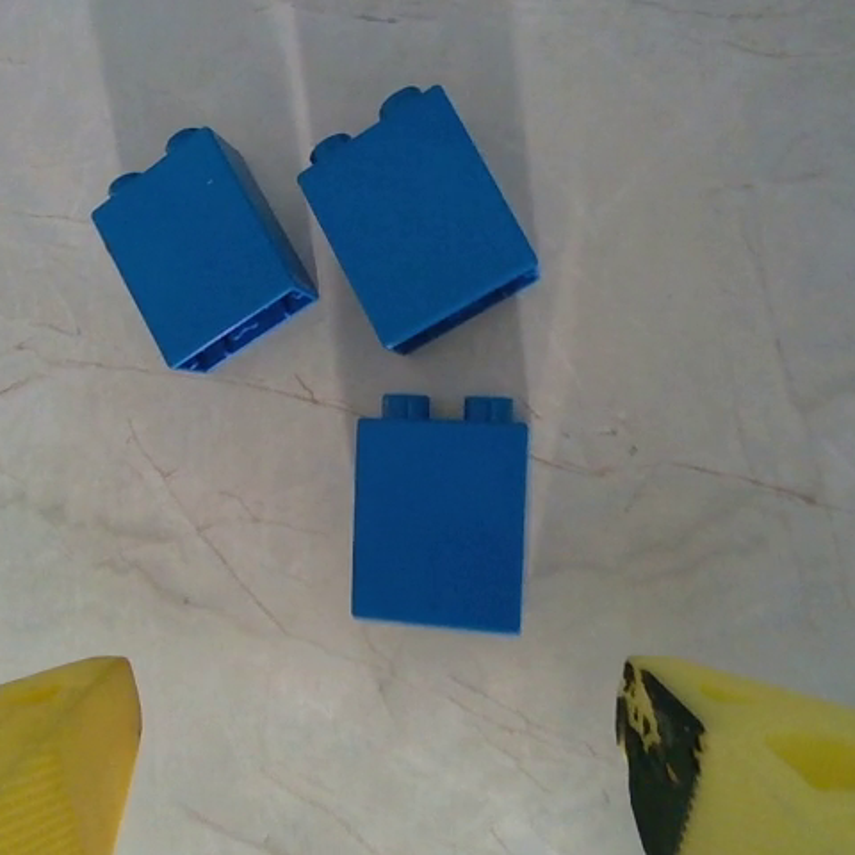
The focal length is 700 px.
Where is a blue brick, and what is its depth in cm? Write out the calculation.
Pixel: (214, 275)
Edge pixels: (128, 288), (269, 208)
Size in the image = sqrt((269 - 128)**2 + (288 - 208)**2) = 162 px
Real size ~ 3.3 cm
Distance from the camera = focal length * real size / size in the image = 700 * 3.3 / 162 = 14.3 cm
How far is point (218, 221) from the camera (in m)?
0.137
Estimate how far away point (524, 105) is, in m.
0.137
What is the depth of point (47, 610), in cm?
16.8
